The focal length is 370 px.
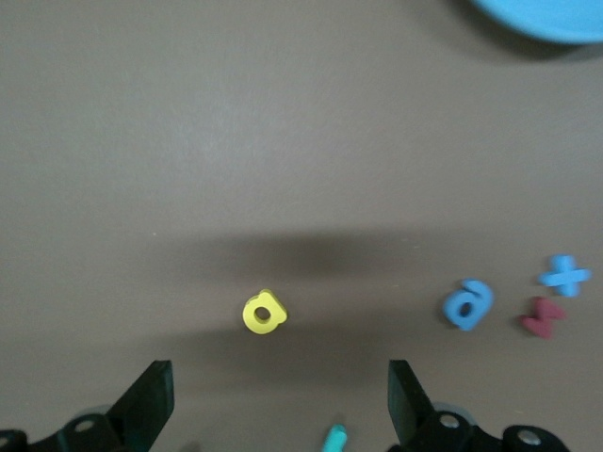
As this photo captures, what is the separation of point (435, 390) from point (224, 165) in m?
0.215

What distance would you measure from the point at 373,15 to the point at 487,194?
0.454ft

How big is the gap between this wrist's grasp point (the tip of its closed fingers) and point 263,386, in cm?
9.8

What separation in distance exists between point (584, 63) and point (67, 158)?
33.9 cm

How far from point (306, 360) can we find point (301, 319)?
2.9 cm

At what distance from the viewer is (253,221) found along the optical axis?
0.777 ft

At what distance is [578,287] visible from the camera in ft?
0.850

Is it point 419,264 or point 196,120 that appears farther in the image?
point 419,264

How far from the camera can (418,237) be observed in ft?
0.808

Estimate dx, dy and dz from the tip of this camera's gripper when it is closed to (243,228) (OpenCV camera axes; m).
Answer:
(-0.029, -0.063, 0.073)

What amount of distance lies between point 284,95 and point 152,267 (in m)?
0.139

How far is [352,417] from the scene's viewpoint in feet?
0.845

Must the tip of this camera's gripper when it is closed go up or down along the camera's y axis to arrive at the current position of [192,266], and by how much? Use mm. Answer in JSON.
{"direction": "up", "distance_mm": 39}

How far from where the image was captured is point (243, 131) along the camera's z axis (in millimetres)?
230

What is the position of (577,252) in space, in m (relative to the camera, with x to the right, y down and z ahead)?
(0.193, 0.016, 0.256)

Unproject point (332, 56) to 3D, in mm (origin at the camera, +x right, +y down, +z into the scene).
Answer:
(17, -109, 229)

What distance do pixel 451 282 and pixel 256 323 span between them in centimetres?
13.6

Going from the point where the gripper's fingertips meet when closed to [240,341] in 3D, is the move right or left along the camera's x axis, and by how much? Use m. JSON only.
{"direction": "left", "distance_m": 0.032}

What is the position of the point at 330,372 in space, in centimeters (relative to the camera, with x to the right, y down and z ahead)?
(1.8, 9.9, 25.2)

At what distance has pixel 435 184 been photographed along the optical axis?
24.3cm

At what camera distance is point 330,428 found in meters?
0.257

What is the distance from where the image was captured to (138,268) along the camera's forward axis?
23.5 centimetres

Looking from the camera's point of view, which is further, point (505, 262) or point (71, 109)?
point (505, 262)

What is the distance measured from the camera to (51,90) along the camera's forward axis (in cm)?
21.9
